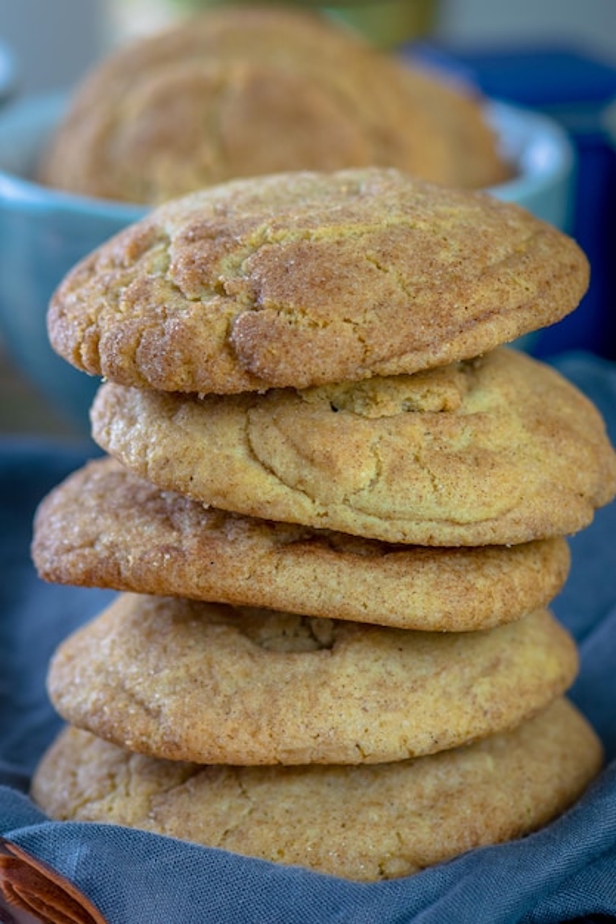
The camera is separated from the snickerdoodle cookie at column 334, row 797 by 0.29 meters.
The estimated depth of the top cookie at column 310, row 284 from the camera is 0.27 meters.
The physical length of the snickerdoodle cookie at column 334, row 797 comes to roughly 0.08 meters.
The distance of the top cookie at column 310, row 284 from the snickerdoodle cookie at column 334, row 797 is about 0.08 meters.
